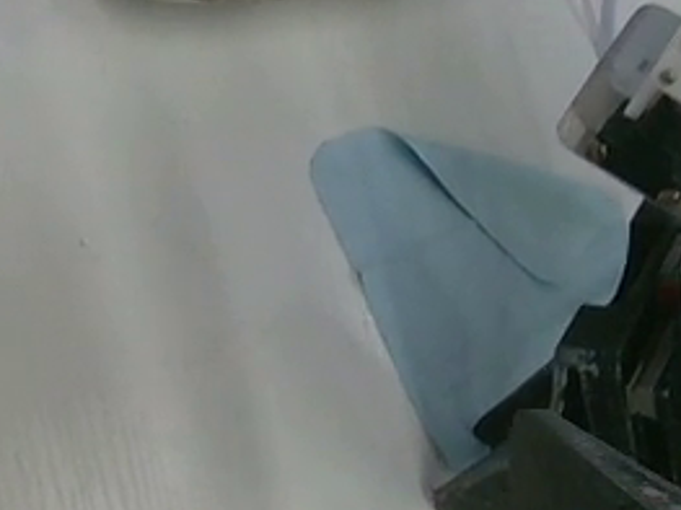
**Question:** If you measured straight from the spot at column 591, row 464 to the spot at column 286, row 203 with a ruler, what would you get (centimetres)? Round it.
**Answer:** 25

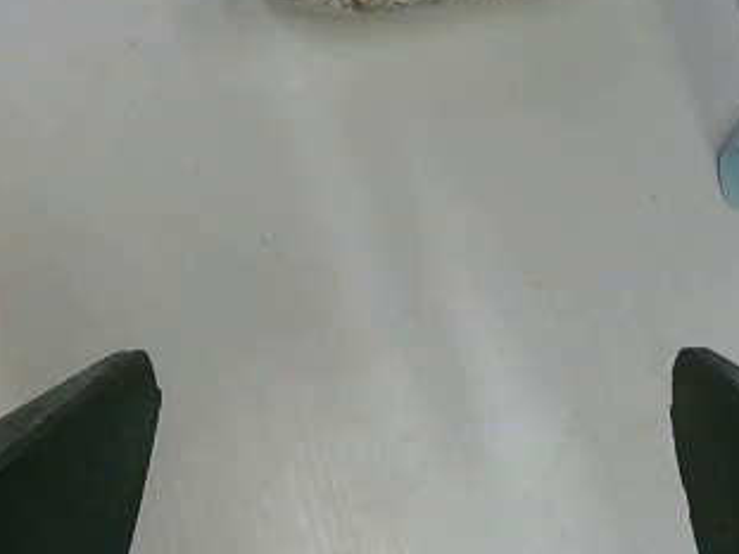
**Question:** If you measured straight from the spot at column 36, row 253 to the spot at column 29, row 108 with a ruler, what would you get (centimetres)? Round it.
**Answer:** 5

